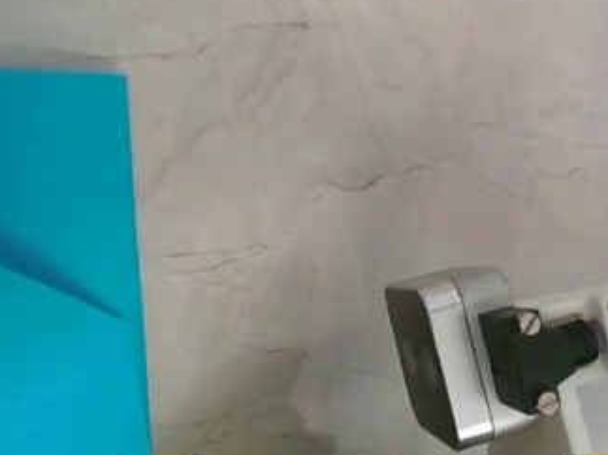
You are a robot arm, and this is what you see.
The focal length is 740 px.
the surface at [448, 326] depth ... 17.0 cm
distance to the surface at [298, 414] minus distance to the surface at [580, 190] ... -11.6 cm
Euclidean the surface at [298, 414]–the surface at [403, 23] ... 12.8 cm
